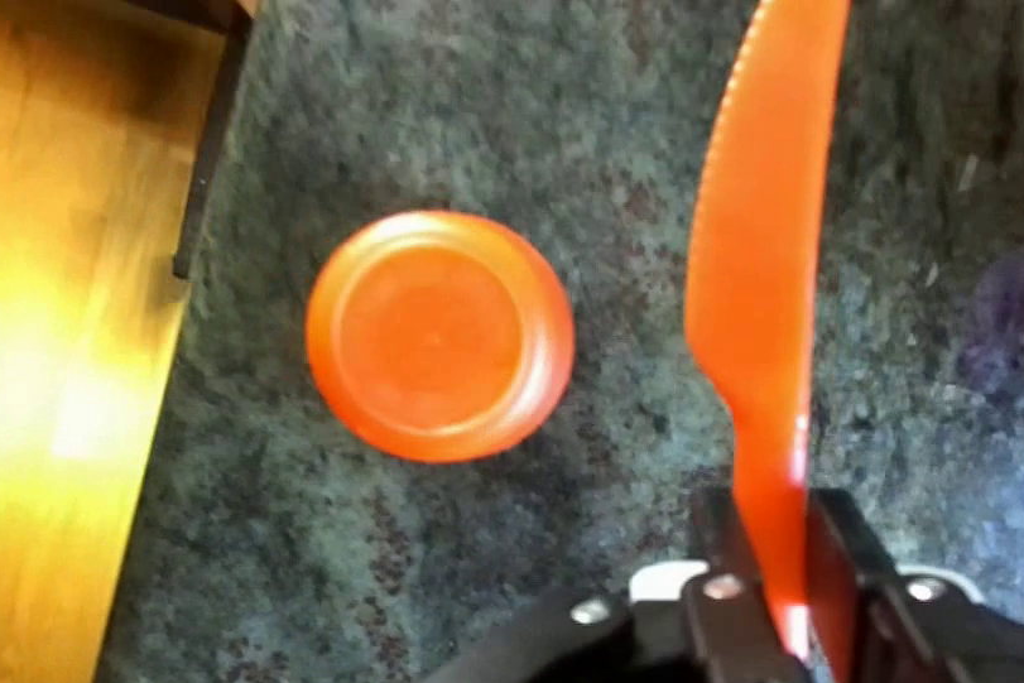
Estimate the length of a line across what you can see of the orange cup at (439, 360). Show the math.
Actual size ≈ 5.9 cm
Edge pixels: (439, 210), (439, 463)
Apparent size = 463 - 210 = 253 px
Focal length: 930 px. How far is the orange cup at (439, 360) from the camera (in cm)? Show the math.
Distance = focal length × actual size / apparent size = 930 × 5.9 / 253 = 21.7 cm
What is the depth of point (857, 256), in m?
0.304
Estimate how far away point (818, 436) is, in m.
0.311
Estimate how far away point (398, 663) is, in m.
0.309
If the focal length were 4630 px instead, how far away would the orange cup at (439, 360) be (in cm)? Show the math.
Distance = focal length × actual size / apparent size = 4630 × 5.9 / 253 = 108.0 cm
